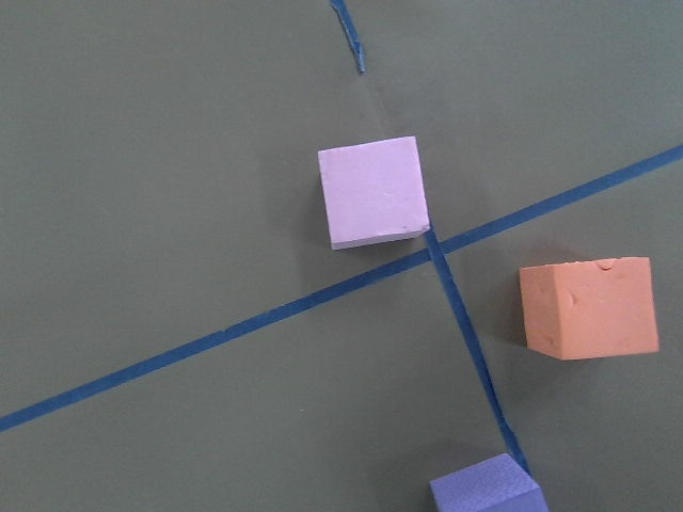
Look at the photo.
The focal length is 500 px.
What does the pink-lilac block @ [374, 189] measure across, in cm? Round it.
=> 6
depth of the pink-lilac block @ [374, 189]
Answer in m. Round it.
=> 0.31
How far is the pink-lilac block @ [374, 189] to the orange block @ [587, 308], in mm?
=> 150
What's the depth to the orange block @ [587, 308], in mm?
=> 303
